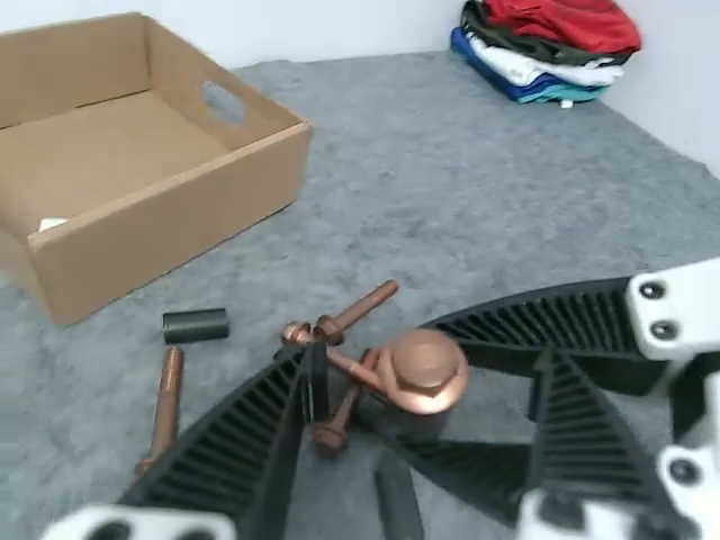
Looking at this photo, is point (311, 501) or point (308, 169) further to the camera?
point (308, 169)

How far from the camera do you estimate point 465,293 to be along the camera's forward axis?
1.204 feet

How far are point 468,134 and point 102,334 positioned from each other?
394 millimetres

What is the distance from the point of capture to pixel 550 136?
56.5 centimetres

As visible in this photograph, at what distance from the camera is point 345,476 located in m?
0.259

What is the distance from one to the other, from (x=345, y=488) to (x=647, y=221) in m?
0.403

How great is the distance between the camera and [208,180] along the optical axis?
28.5 cm

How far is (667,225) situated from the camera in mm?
494

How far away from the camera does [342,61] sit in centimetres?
57.2

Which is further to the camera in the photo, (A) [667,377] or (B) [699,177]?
(B) [699,177]

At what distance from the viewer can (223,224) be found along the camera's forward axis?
32.5 cm

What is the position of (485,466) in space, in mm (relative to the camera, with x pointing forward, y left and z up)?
(120, -30, -46)

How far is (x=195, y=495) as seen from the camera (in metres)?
0.083

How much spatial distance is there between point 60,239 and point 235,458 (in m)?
0.187

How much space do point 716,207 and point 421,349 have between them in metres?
0.566

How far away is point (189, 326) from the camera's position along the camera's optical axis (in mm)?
277

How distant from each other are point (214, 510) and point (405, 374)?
0.050m

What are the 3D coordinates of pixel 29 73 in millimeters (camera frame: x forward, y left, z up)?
(352, 228, 137)

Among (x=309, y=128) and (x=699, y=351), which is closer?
(x=699, y=351)

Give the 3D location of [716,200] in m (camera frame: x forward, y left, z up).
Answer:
(0.552, -0.388, 0.075)

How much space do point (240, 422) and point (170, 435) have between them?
16.5 cm

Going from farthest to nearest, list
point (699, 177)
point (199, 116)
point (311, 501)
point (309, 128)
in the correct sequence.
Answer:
point (699, 177) → point (199, 116) → point (309, 128) → point (311, 501)

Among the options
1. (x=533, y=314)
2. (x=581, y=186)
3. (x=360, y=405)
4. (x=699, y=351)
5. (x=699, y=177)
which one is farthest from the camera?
(x=699, y=177)
